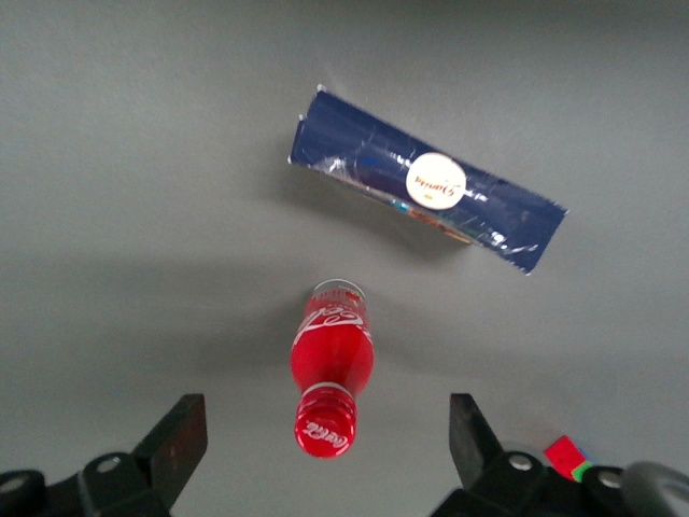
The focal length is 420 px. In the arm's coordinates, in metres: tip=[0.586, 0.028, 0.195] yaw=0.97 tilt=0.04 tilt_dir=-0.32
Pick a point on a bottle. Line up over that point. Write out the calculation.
Bottle: pixel (332, 367)
Where the gripper would land: (332, 316)
Gap right in the picture ≈ 0.001 m
Gap up in the picture ≈ -0.016 m
Picture right, in the arm's axes = (cos(yaw), sin(yaw)) = (cos(0.97), sin(0.97)) = (0.565, 0.825)
Picture up, in the arm's axes = (-sin(yaw), cos(yaw)) = (-0.825, 0.565)
Move = gap right × picture right + gap up × picture up = 0.001 × (0.565, 0.825) + (-0.016) × (-0.825, 0.565) = (0.014, -0.008) m
New position = tip + move = (0.586, 0.028) + (0.014, -0.008) = (0.600, 0.020) m
Length of the move = √(0.014² + (-0.008)²) = 0.016 m
Lined up before the move (within 0.02 m)? 0.016 < 0.02, so yes
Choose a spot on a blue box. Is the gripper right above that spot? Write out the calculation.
Blue box: pixel (427, 180)
Where the gripper would land: (332, 316)
Gap right in the picture ≈ 0.054 m
Gap up in the picture ≈ 0.082 m
Picture right, in the arm's axes = (cos(yaw), sin(yaw)) = (cos(0.97), sin(0.97)) = (0.565, 0.825)
Picture up, in the arm's axes = (-sin(yaw), cos(yaw)) = (-0.825, 0.565)
Move = gap right × picture right + gap up × picture up = 0.054 × (0.565, 0.825) + 0.082 × (-0.825, 0.565) = (-0.037, 0.091) m
New position = tip + move = (0.586, 0.028) + (-0.037, 0.091) = (0.549, 0.119) m
Length of the move = √((-0.037)² + 0.091²) = 0.098 m
Lined up (within 0.02 m)? 0.098 ≥ 0.02, so no
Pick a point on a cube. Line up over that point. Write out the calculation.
Cube: pixel (567, 452)
Where the gripper would land: (332, 316)
Gap right in the picture ≈ 0.205 m
Gap up in the picture ≈ -0.160 m
Picture right, in the arm's axes = (cos(yaw), sin(yaw)) = (cos(0.97), sin(0.97)) = (0.565, 0.825)
Picture up, in the arm's axes = (-sin(yaw), cos(yaw)) = (-0.825, 0.565)
Move = gap right × picture right + gap up × picture up = 0.205 × (0.565, 0.825) + (-0.160) × (-0.825, 0.565) = (0.248, 0.079) m
New position = tip + move = (0.586, 0.028) + (0.248, 0.079) = (0.834, 0.107) m
Length of the move = √(0.248² + 0.079²) = 0.260 m
Lined up before the move (within 0.02 m)? 0.260 ≥ 0.02, so no
